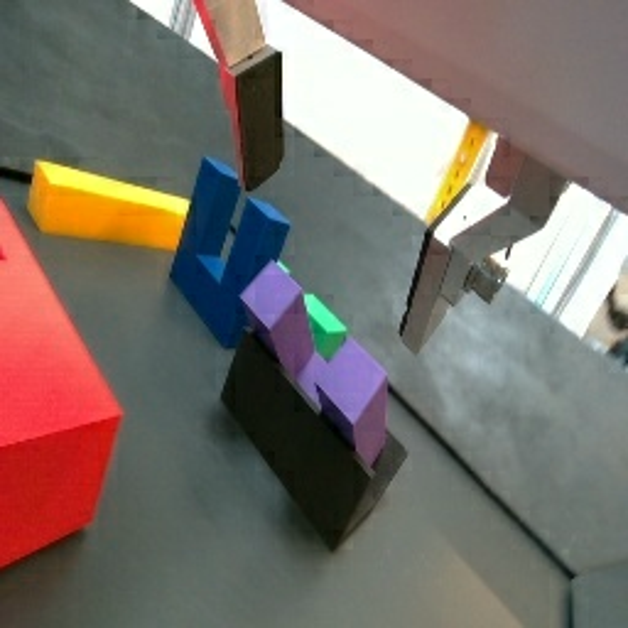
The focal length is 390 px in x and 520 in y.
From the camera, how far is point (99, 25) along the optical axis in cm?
45.6

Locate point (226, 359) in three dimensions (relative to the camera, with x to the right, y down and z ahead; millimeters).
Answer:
(-70, 28, 340)

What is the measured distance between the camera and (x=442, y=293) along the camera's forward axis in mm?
107

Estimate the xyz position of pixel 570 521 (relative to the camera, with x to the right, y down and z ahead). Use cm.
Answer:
(26.4, 15.4, 38.0)

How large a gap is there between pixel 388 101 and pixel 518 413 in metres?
0.452

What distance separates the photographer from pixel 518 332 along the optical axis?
0.475 metres

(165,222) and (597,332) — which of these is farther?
(597,332)

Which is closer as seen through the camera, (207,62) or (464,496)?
(464,496)

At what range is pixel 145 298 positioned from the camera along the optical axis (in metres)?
0.344

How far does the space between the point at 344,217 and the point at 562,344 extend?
0.315 m

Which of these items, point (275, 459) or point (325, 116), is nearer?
point (275, 459)

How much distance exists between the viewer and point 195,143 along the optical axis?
564 millimetres

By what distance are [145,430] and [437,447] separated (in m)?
0.314

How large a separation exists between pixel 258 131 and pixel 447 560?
27.2cm

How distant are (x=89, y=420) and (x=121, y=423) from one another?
0.086 m

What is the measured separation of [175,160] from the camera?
20.91 inches

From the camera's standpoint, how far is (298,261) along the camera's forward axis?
561 millimetres

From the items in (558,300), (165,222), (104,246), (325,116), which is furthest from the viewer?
(325,116)

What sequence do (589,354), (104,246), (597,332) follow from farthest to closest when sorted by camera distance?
(597,332), (589,354), (104,246)

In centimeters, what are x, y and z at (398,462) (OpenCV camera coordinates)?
(7.0, 8.4, 29.3)

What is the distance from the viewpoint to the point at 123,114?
472 mm

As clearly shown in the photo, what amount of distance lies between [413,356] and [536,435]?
14.6cm

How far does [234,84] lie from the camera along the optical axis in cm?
13.3
